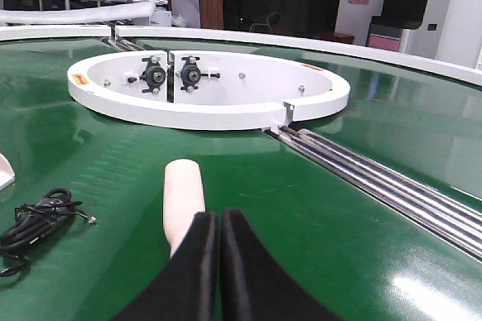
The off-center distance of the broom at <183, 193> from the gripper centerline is 1.1 inches left.
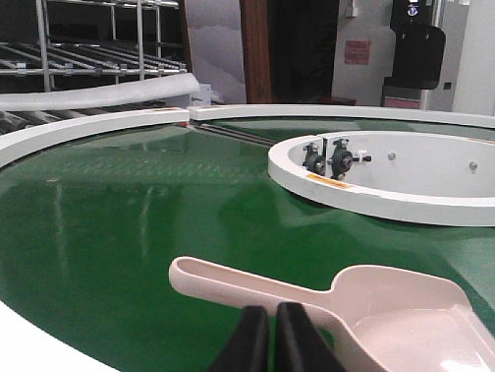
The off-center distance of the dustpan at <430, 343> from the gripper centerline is 5.7 inches right.
